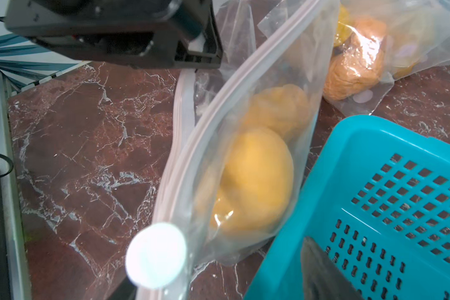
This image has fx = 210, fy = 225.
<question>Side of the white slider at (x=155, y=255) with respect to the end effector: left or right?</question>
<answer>left</answer>
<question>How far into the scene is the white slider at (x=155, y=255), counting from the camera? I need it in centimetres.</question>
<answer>6.0 centimetres</answer>
